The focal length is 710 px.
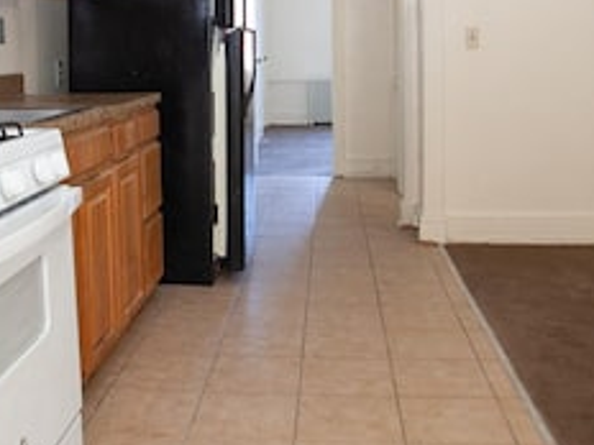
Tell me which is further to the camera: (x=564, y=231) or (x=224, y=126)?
(x=564, y=231)

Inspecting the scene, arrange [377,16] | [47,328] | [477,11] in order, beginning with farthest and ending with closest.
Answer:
[377,16] > [477,11] > [47,328]

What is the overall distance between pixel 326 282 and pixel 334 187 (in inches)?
91.0

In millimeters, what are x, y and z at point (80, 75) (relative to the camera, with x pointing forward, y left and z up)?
(3102, 989, 677)

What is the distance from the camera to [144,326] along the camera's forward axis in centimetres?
284

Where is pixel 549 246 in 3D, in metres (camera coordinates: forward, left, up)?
(3.88, -1.32, -0.10)

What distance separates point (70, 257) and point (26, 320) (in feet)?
0.82

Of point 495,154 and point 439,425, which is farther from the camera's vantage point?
point 495,154

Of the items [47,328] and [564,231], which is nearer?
[47,328]

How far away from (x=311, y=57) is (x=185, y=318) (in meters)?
6.90

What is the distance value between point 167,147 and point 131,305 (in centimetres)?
80

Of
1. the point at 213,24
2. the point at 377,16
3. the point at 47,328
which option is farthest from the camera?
the point at 377,16

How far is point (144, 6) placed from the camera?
9.87 ft

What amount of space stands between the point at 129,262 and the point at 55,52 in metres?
1.33

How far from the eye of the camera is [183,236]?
3239 mm

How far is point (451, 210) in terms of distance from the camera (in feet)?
13.0

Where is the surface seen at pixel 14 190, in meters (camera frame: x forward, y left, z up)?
(1.36, 0.55, 0.07)

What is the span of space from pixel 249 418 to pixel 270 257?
163cm

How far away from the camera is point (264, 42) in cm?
900

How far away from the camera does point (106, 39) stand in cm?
306

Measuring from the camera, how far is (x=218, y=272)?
11.3 feet

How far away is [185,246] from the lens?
325 cm

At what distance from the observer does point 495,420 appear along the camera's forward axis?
2144 millimetres
